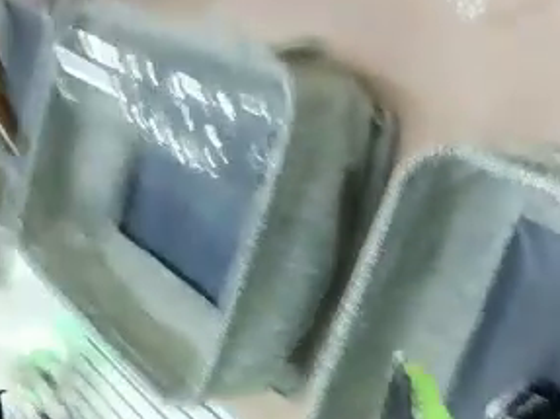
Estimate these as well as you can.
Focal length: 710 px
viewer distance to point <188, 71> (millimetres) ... 476
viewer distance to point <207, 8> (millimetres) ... 562
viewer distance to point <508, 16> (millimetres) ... 390
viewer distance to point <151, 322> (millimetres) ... 532
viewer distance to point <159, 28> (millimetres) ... 466
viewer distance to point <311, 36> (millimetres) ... 490
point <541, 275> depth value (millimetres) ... 369
